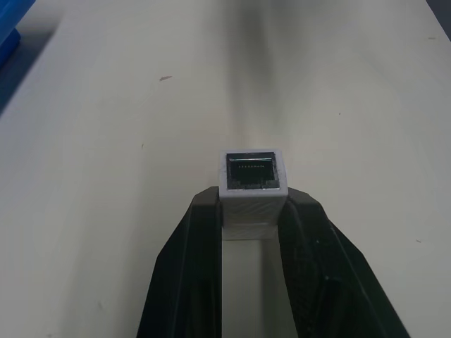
Edge to edge, how wide is the white coupler? 0.8 in
What's the camera depth reading for the white coupler? 3.3 in
